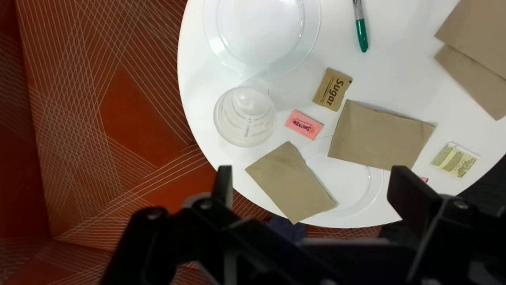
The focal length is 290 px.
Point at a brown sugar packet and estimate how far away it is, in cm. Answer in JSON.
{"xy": [333, 89], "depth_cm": 49.4}
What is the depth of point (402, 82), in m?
0.482
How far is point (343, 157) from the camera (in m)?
0.541
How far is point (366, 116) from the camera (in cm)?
50.6
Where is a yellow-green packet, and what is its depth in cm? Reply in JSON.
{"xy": [454, 160], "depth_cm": 52.4}
